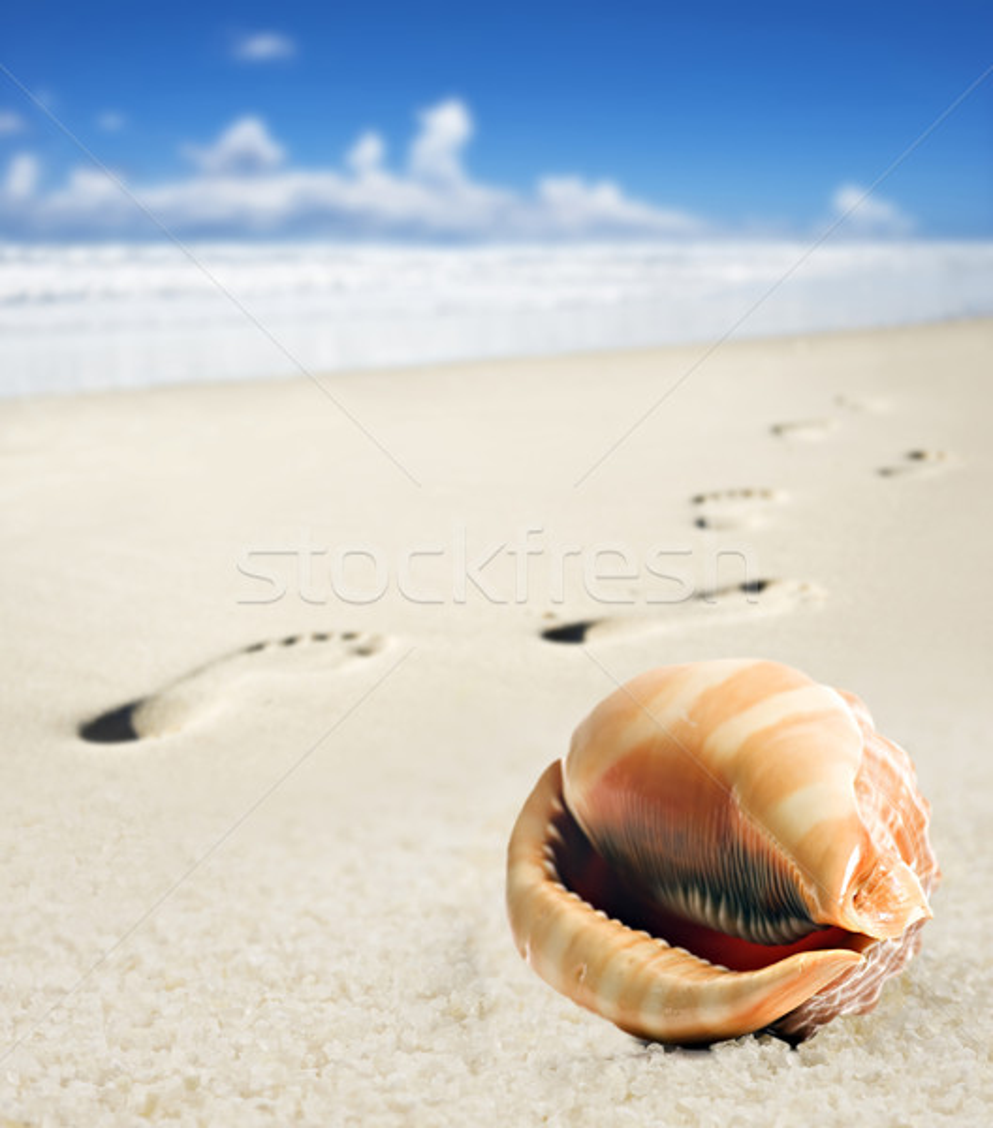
Q1. Camera distance of the point at x=239, y=818? Reply in plain English.
A1. Depth: 367 millimeters.

Q2. What distance separates the sea shell at x=723, y=856 from the camera? Reply in plain English.
A2. The sea shell at x=723, y=856 sits about 295 millimeters away.

Q3. Tell me how far it is between the point at x=239, y=818 and the sea shell at x=723, y=856. Reply in plain English.
A3. Somewhere around 120 millimeters.

